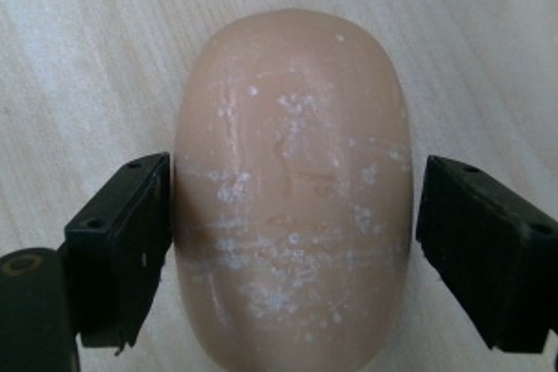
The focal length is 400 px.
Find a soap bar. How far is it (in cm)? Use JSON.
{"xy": [292, 174], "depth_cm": 7.5}
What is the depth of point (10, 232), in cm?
11.5
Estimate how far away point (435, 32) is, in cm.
11.5
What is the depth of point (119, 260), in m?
0.066
